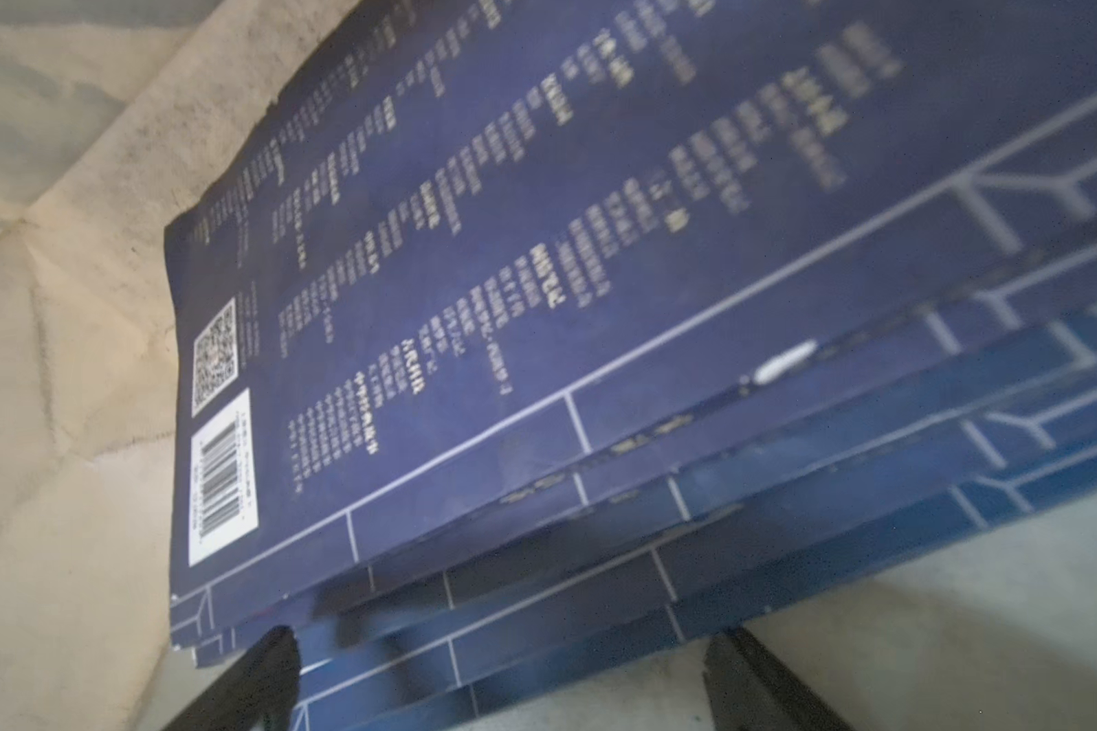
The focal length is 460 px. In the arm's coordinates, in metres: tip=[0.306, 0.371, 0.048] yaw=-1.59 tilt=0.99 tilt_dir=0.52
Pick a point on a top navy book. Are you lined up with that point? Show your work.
Top navy book: pixel (607, 172)
Where the gripper would land if it went straight down: (522, 635)
Offset right in the picture ≈ 0.039 m
Offset up in the picture ≈ 0.073 m
Picture right, in the arm's axes = (cos(yaw), sin(yaw)) = (cos(-1.59), sin(-1.59)) = (-0.019, -1.000)
Picture up, in the arm's axes = (-sin(yaw), cos(yaw)) = (1.000, -0.019)
Move = offset right × picture right + offset up × picture up = 0.039 × (-0.019, -1.000) + 0.073 × (1.000, -0.019) = (0.072, -0.040) m
Target = tip + move = (0.306, 0.371) + (0.072, -0.040) = (0.378, 0.331) m
Distance to move = √(0.072² + (-0.040)²) = 0.082 m
Lined up (within 0.02 m)? 0.082 ≥ 0.02, so no
